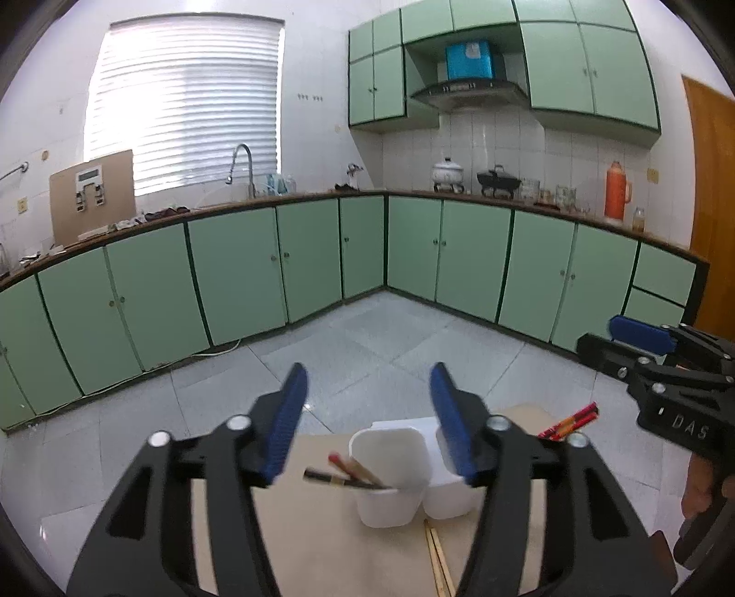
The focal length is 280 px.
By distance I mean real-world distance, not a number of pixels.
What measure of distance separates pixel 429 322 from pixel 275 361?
947mm

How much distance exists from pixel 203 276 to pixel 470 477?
4.677 feet

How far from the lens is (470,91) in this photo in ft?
4.218

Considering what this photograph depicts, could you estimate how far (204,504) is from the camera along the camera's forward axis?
0.793 ft

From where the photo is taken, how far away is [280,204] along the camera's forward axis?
54.08 inches

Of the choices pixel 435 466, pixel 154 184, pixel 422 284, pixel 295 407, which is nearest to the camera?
pixel 295 407

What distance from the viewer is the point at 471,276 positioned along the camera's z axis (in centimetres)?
163.2

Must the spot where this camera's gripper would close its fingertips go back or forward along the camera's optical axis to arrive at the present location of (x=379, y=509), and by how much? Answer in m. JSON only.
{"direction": "forward", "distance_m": 0.077}

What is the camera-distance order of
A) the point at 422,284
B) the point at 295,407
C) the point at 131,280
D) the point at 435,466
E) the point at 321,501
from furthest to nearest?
the point at 422,284
the point at 131,280
the point at 321,501
the point at 435,466
the point at 295,407

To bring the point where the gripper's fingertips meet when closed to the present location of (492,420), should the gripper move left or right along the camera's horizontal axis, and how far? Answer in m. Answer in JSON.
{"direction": "right", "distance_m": 0.042}

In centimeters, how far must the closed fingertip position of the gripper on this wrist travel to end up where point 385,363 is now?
126.2

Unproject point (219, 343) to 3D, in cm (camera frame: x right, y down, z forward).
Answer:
(-81.0, 22.4, 136.4)

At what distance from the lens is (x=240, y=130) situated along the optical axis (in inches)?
60.30

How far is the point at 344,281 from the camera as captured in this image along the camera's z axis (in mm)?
1895

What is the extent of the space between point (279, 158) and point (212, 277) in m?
1.101

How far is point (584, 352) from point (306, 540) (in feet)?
1.044

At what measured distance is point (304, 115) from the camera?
1.802 meters

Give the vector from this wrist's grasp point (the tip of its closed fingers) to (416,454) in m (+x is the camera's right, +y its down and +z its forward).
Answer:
(0.044, 0.108, 0.103)

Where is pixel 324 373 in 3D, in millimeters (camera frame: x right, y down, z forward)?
(-211, 336, 1283)

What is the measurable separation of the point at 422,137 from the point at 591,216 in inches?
61.91

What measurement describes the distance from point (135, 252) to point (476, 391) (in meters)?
1.653

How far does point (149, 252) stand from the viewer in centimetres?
98.1

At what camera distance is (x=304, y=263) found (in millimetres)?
1595

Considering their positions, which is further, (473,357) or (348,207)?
(348,207)

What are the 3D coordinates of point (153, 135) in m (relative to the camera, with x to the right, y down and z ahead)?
(-1.336, -1.026, 1.121)

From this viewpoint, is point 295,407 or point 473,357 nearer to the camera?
point 295,407

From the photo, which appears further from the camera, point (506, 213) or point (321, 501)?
point (506, 213)
